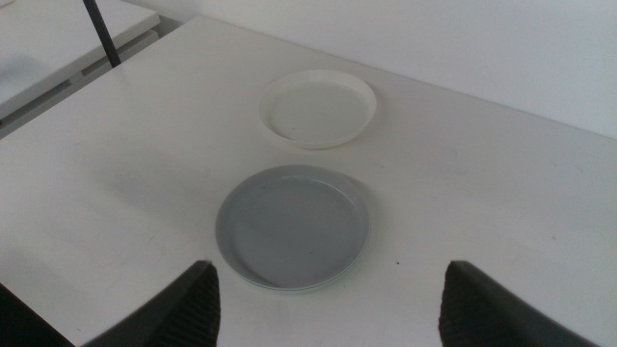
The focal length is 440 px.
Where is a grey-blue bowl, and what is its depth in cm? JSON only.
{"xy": [291, 226], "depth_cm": 53.7}
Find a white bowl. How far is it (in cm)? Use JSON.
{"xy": [318, 108], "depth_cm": 67.8}
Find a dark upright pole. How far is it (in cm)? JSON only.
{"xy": [101, 30], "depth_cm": 75.8}
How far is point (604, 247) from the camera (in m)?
0.492
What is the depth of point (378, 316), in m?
0.457
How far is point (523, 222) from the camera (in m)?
0.524
